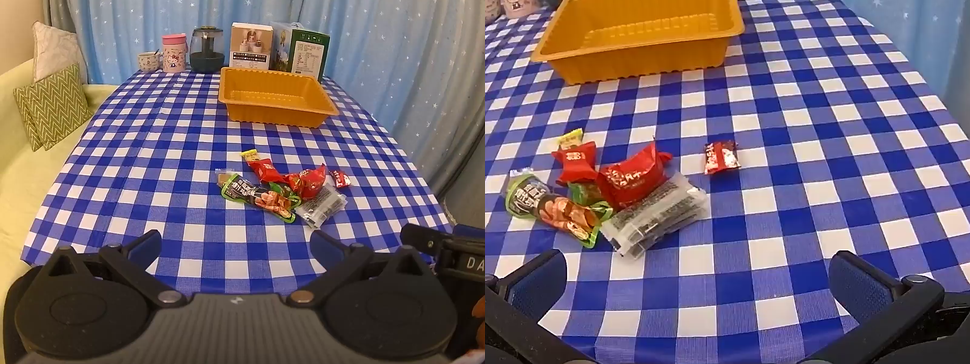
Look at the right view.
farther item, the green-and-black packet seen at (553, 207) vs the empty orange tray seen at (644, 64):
the empty orange tray
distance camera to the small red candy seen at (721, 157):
0.38 meters
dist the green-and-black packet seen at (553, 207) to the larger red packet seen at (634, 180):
0.08 meters
